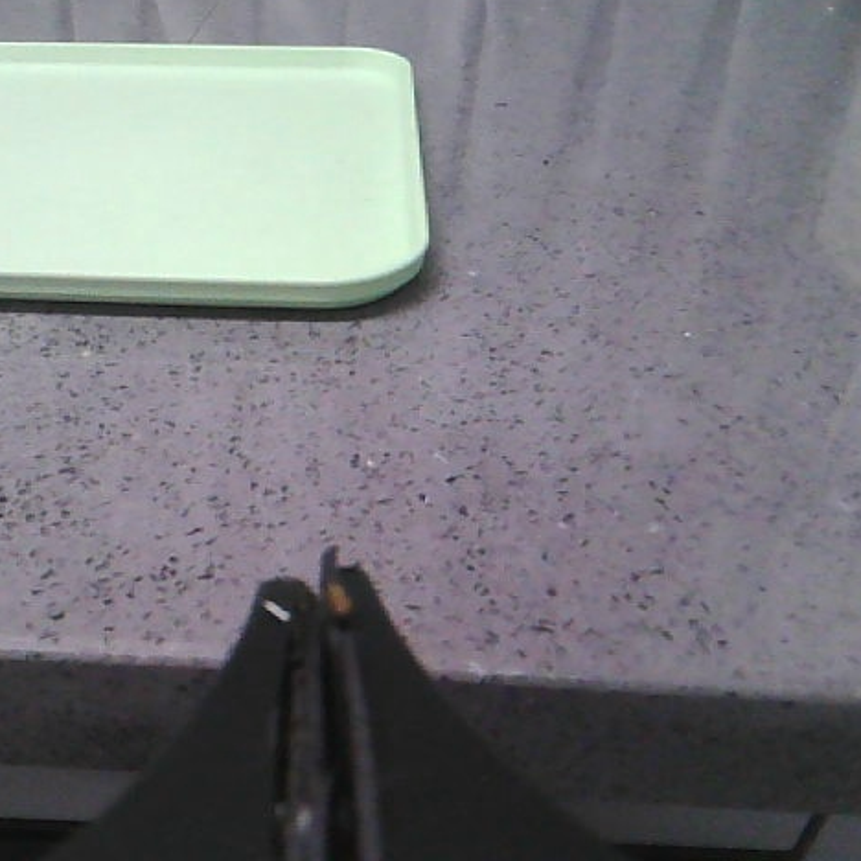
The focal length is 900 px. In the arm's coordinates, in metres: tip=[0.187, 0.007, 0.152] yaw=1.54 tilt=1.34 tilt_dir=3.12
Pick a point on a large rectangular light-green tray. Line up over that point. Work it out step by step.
Large rectangular light-green tray: pixel (68, 162)
Where the gripper would land: (335, 856)
Offset right in the image ≈ -0.102 m
Offset up in the image ≈ 0.288 m
Image right, in the arm's axes = (cos(yaw), sin(yaw)) = (cos(1.54), sin(1.54)) = (0.031, 1.000)
Image up, in the arm's axes = (-sin(yaw), cos(yaw)) = (-1.000, 0.031)
Move = offset right * image right + offset up * image up = -0.102 * (0.031, 1.000) + 0.288 * (-1.000, 0.031) = (-0.291, -0.093) m
New position = tip + move = (0.187, 0.007) + (-0.291, -0.093) = (-0.104, -0.086) m
Distance to move = sqrt((-0.291)^2 + (-0.093)^2) = 0.305 m
Lined up before moving (within 0.02 m)? 0.305 >= 0.02, so no
